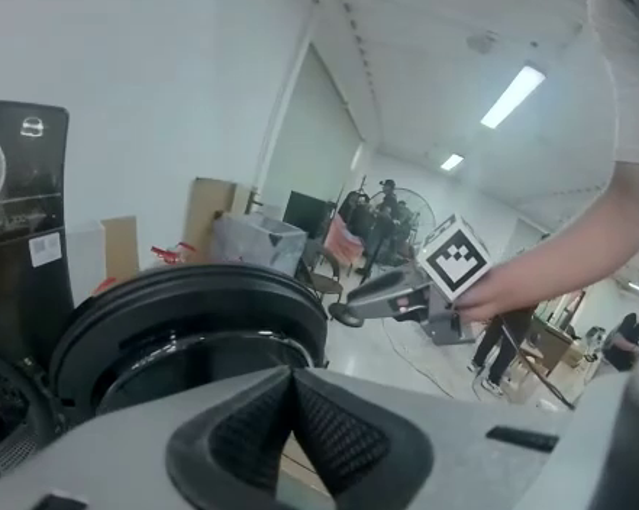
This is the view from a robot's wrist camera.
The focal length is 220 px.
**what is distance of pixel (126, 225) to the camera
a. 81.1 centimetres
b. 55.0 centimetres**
a

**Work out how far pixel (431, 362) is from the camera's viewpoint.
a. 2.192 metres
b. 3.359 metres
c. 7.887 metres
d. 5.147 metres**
a

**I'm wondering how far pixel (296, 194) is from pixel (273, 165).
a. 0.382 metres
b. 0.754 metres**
a

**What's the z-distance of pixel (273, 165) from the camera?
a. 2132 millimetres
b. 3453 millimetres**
a

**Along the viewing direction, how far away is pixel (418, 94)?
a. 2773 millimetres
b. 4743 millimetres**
a

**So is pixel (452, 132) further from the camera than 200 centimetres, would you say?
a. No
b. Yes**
b

